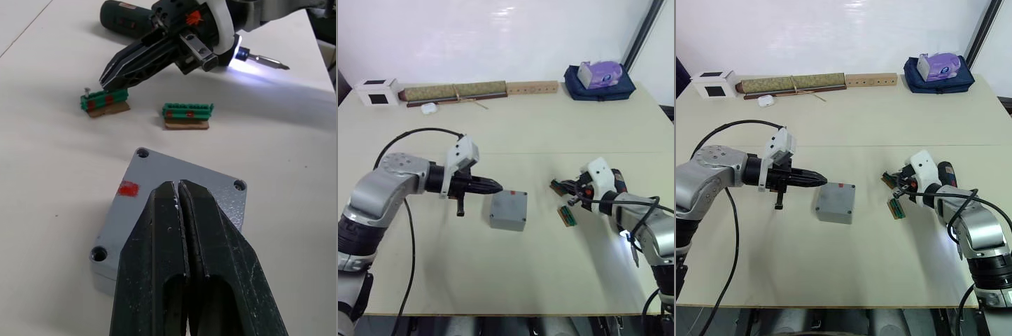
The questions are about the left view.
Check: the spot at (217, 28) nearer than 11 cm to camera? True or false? false
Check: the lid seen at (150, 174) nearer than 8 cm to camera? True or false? false
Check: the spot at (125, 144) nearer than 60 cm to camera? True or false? true
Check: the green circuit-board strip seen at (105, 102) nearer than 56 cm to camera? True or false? true
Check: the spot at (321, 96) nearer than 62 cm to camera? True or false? true
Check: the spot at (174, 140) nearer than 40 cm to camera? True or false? true
